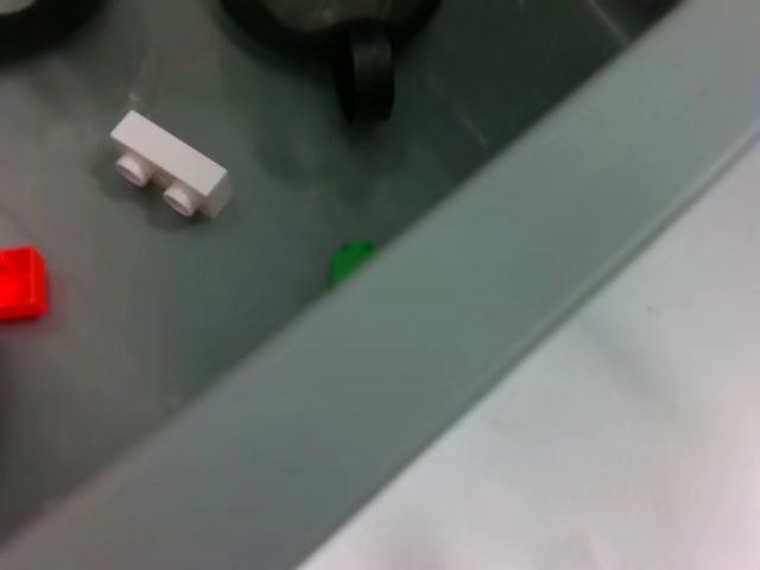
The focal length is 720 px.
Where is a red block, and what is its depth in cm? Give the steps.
Pixel: (21, 286)
Edges: (24, 246), (24, 321)
Apparent size = 321 − 246 = 75 px
Actual size ≈ 2.1 cm
Distance from the camera = focal length × actual size / apparent size = 720 × 2.1 / 75 = 20.2 cm
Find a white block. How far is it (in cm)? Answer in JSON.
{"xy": [170, 164], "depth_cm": 20.1}
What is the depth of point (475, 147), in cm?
23.0
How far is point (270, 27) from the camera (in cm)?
20.8
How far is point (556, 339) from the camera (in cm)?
21.3
